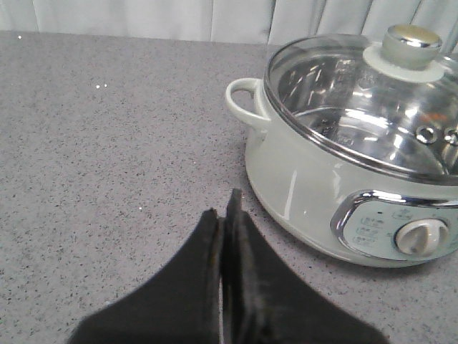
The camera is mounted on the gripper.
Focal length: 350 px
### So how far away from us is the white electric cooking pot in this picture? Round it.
Around 38 cm.

